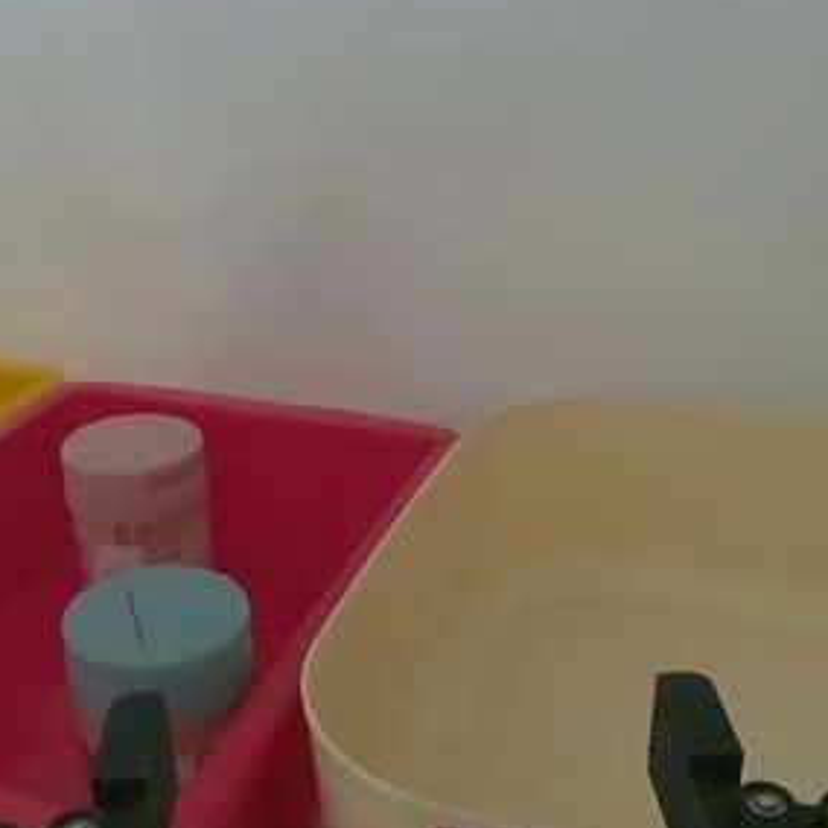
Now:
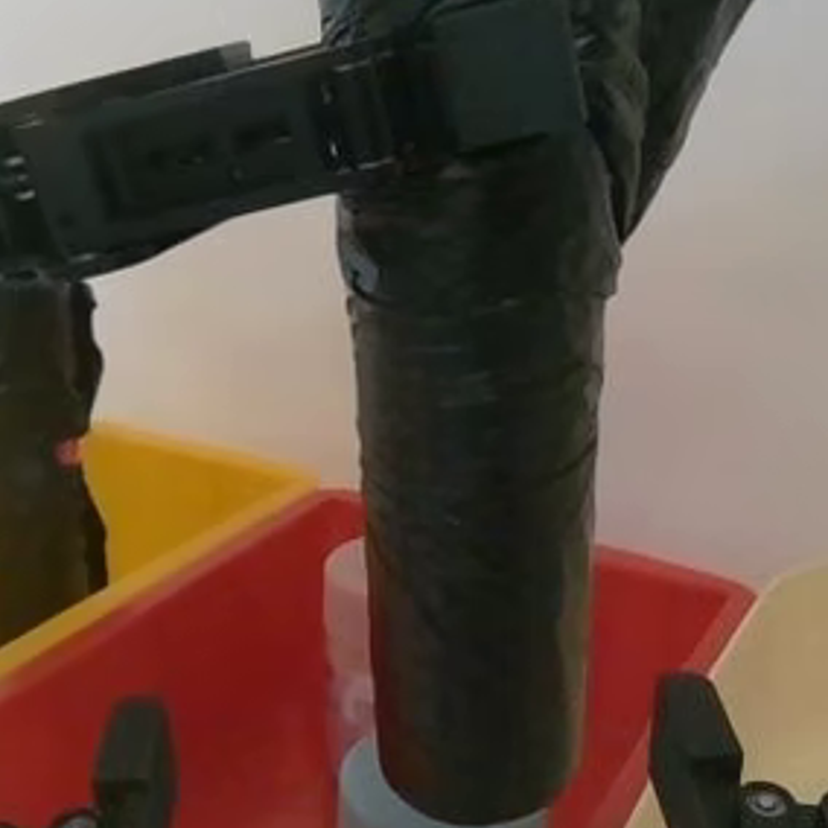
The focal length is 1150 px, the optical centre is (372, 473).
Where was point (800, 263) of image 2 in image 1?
[484, 134]
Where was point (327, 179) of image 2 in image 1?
moved
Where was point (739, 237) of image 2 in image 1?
[429, 113]
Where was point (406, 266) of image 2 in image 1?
moved
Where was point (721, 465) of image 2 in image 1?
[436, 326]
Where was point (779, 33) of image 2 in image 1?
out of view
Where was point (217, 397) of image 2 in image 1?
out of view
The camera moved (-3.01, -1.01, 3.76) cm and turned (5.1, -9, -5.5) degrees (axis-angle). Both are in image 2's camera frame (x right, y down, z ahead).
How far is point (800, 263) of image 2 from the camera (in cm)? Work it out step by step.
Same point in image 1: (484, 134)
Lens distortion: small
With the camera's turn undone = (484, 134) rotated by (-5.1, 9, 5.5) degrees = (694, 255)
Shift in x = 694 - 800 = -106 px
Pixels from centre = 694 - 372 = 322 px
Depth = (focal length · move right - pixels from centre · move ahead) / shift = (1150 · (-3.01) - 322 · 3.76) / (-106) = (-3461.5 - 1210.72) / (-106) = -4672.22 / (-106) = 44.1 cm
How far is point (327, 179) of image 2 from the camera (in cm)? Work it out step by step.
Same point in image 1: it moved, so can't triangulate
Depth ≈ 15.4 cm
